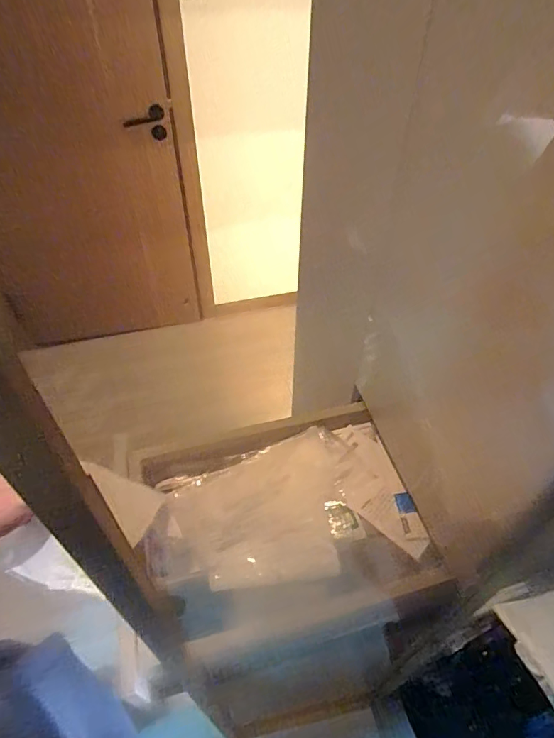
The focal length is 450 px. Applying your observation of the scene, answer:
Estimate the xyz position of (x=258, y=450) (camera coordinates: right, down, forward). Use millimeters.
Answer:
(-31, 138, 768)

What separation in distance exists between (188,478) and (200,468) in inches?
1.02

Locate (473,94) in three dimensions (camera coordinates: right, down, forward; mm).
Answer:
(348, -488, 802)

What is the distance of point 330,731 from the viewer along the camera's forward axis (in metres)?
1.113

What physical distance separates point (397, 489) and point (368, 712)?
788 millimetres

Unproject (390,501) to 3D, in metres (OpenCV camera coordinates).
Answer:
(0.173, 0.202, 0.690)

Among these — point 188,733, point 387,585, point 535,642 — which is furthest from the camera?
point 188,733

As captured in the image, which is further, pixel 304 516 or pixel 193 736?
pixel 193 736

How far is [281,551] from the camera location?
0.624 m

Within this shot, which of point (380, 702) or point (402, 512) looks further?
point (380, 702)

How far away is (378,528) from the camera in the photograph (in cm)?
66.7

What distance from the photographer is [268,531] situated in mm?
645

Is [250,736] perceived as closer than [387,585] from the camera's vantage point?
No

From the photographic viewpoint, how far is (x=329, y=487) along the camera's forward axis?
70.2cm

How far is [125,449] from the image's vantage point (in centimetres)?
73.7

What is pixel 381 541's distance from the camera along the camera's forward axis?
658 millimetres

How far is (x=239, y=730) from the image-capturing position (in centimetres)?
106.9

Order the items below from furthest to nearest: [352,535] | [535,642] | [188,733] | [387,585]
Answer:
[188,733], [352,535], [387,585], [535,642]

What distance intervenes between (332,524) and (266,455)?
0.159 meters

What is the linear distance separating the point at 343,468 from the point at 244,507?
0.172 meters

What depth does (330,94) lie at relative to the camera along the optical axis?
0.817 metres

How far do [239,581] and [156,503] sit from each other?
0.509ft

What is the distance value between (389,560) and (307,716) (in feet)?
2.373
